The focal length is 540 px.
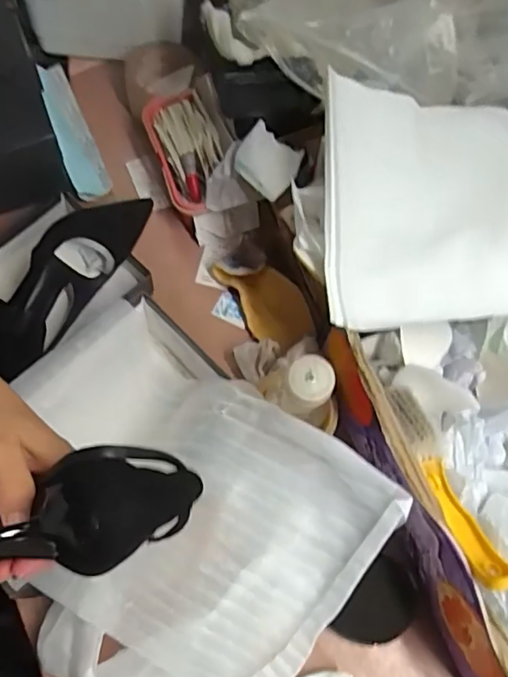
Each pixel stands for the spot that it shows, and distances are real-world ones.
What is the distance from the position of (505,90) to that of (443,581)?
49.5 cm

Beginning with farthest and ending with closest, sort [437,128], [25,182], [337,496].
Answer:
[25,182], [437,128], [337,496]

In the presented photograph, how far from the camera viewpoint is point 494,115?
2.100 ft

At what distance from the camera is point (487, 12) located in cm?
63.9

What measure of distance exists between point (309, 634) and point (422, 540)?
0.475ft

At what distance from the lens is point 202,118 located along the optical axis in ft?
2.354

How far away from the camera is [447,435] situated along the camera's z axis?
21.30 inches

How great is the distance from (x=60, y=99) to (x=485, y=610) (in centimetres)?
76.5

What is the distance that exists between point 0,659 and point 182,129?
0.648m

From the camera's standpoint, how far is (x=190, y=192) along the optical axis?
0.705 meters

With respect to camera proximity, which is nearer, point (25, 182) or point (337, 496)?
point (337, 496)

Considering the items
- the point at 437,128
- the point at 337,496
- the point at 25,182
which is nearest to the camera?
the point at 337,496

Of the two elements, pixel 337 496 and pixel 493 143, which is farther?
pixel 493 143

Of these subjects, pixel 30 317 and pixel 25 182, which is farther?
pixel 25 182

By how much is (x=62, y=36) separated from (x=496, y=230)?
22.89 inches

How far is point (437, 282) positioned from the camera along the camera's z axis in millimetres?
529

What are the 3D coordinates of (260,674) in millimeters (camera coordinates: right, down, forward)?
(6, 291, 416)

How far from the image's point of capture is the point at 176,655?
0.423 meters

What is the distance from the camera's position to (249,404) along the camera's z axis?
500 millimetres

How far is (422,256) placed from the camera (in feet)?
1.763

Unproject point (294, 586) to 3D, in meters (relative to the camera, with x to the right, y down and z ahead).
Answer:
(0.036, 0.222, 0.447)

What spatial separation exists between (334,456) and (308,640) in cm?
16.0

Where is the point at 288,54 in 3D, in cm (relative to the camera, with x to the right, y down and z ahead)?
(2.9, -27.0, 63.1)
